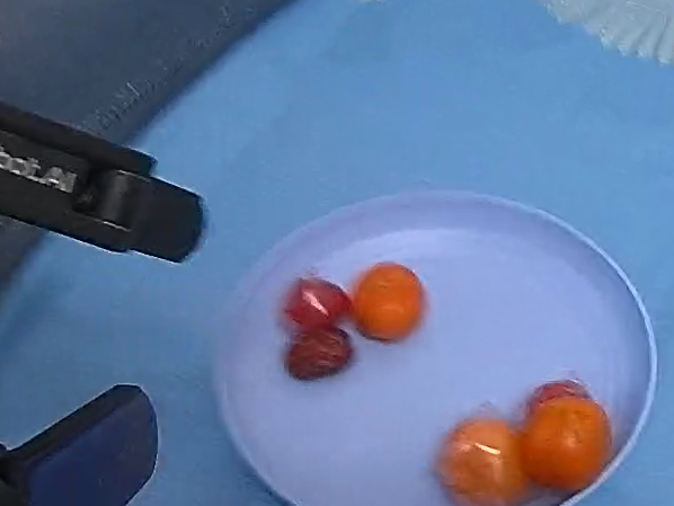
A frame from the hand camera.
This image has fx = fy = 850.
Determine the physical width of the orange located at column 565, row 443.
about 3.6 cm
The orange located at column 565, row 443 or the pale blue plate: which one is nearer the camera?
the orange
